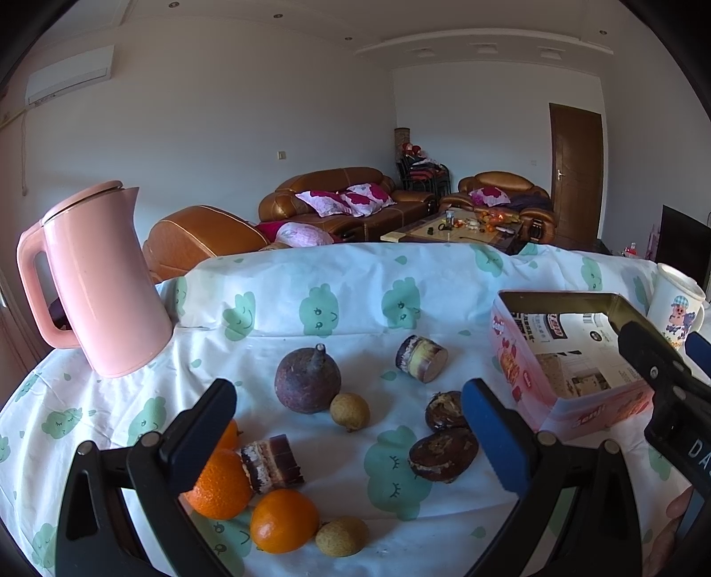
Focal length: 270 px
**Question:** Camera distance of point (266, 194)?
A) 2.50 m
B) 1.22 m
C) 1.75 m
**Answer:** A

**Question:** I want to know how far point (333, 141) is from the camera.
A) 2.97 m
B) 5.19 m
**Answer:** A

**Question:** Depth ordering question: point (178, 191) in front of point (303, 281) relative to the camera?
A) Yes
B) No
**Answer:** B

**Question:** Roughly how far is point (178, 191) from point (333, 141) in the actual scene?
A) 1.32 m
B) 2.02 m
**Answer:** B

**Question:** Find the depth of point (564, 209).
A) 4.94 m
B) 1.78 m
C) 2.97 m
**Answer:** C

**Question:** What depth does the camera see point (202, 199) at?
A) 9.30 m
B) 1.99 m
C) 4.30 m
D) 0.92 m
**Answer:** B

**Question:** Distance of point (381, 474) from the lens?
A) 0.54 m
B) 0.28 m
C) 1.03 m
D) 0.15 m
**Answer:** D

